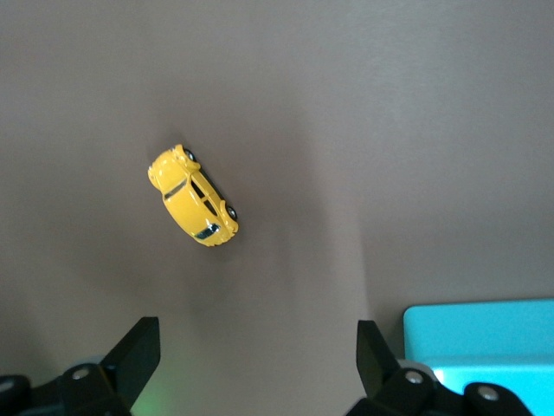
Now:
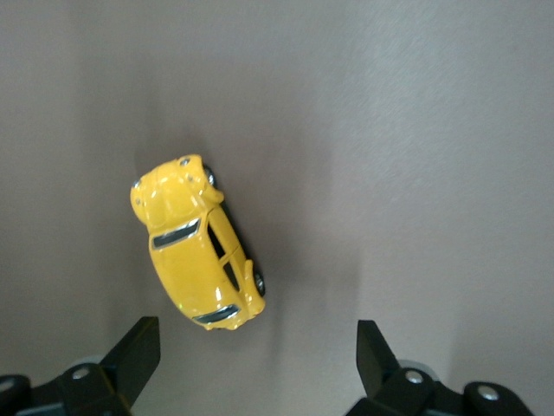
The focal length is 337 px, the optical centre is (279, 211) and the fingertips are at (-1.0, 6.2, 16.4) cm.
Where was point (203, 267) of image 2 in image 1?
[192, 204]
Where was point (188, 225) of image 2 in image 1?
[180, 183]
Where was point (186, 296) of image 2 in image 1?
[186, 223]
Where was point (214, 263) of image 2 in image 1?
[198, 201]
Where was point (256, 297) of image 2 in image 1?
[231, 220]
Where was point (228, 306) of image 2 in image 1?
[211, 224]
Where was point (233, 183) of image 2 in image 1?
[208, 158]
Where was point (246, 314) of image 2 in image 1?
[226, 231]
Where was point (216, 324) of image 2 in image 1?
[209, 240]
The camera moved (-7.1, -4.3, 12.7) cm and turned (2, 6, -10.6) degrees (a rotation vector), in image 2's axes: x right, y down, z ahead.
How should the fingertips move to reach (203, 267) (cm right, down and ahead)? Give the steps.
Same point in image 1: (192, 204)
Lens distortion: small
With the camera's turn undone = (192, 204) rotated by (-2, -6, 10.6) degrees = (155, 196)
Parallax in y = 196 - 267 = -71 px
Pixels from centre = 196 - 211 = -15 px
Depth = (focal length * move down - pixels from centre * move ahead) / parallax = (337 * (-4.3) - (-15) * 12.7) / (-71) = (-1449.1 - (-190.5)) / (-71) = -1258.6 / (-71) = 17.7 cm
Right of the camera = (x - centre x) * depth / focal length = (203 - 279) * 17.7 / 337 = -4.0 cm
Down from the camera = (y - centre y) * depth / focal length = (267 - 211) * 17.7 / 337 = 2.9 cm
From the fingertips = (right, down, depth) - fingertips = (-4.0, 2.9, 17.7) - (-1.0, 6.2, 16.4) = (-3.0, -3.3, 1.3) cm
Would closing now pinch that exact spot? no
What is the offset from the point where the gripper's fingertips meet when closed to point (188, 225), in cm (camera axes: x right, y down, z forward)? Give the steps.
Same point in image 1: (180, 183)
Lens distortion: small
With the camera's turn undone = (180, 183) rotated by (-2, -6, 10.6) degrees = (147, 172)
Parallax in y = 172 - 225 = -53 px
Pixels from centre = 172 - 211 = -39 px
Depth = (focal length * move down - pixels from centre * move ahead) / parallax = (337 * (-4.3) - (-39) * 12.7) / (-53) = (-1449.1 - (-495.3)) / (-53) = -953.8 / (-53) = 18.0 cm
Right of the camera = (x - centre x) * depth / focal length = (188 - 279) * 18.0 / 337 = -4.9 cm
Down from the camera = (y - centre y) * depth / focal length = (225 - 211) * 18.0 / 337 = 0.7 cm
From the fingertips = (right, down, depth) - fingertips = (-4.9, 0.7, 18.0) - (-1.0, 6.2, 16.4) = (-3.9, -5.5, 1.6) cm
Would closing now pinch that exact spot? no
